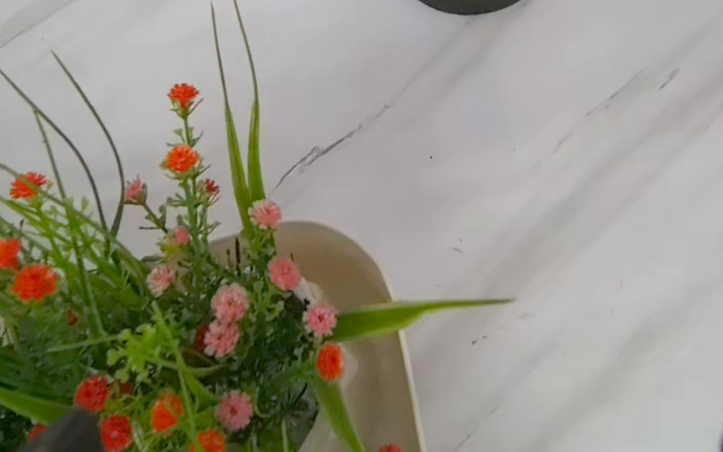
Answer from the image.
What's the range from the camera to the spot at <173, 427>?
The spot at <173, 427> appears at a camera distance of 18.7 centimeters.
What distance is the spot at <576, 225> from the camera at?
The distance from the camera to the spot at <576, 225> is 33.4 centimeters.
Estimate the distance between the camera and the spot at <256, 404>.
The camera sees the spot at <256, 404> at a depth of 20.6 centimeters.
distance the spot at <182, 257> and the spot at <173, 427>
As the crow flies, the spot at <182, 257> to the spot at <173, 427> is 5.0 centimeters.
